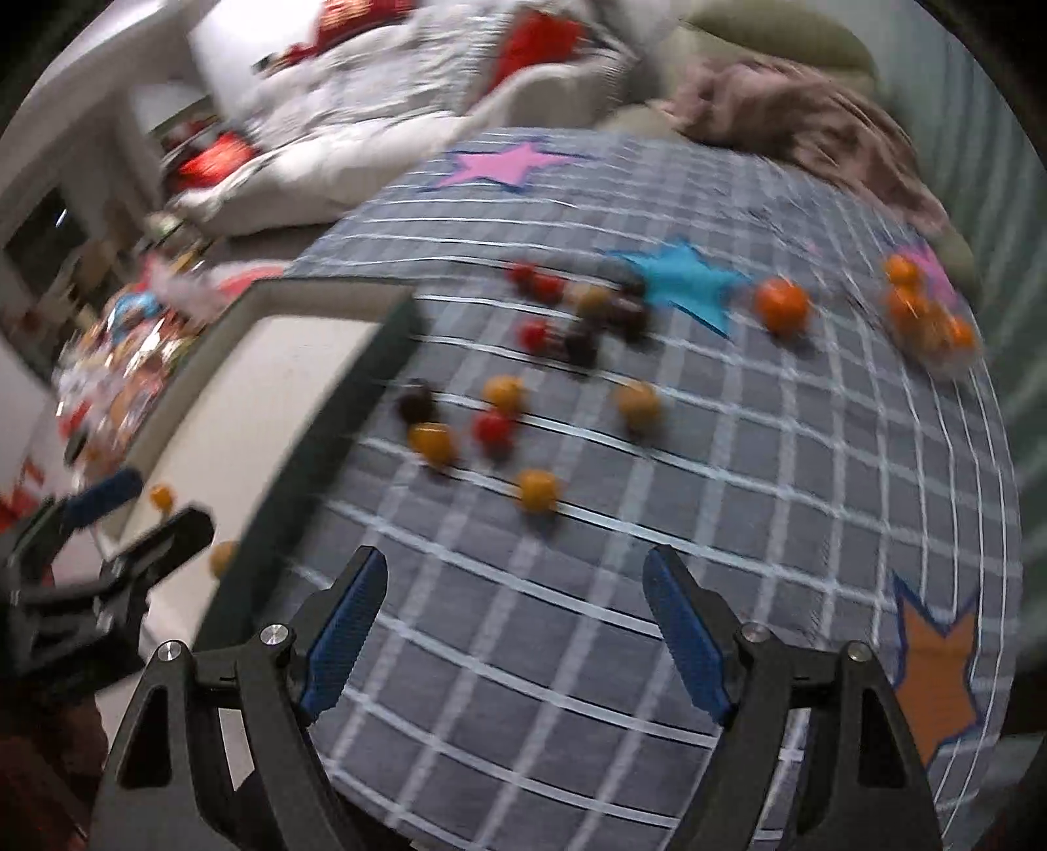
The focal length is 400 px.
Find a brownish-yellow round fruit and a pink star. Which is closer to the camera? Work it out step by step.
Brownish-yellow round fruit: pixel (540, 489), depth ~ 18.6 cm
Pink star: pixel (510, 167), depth ~ 42.3 cm
Comparison: 18.6 < 42.3
Closer to the camera: brownish-yellow round fruit
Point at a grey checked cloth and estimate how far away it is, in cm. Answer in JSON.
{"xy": [514, 704], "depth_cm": 15.0}
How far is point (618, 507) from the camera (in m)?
0.190
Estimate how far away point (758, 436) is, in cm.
19.5
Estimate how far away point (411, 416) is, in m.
0.223
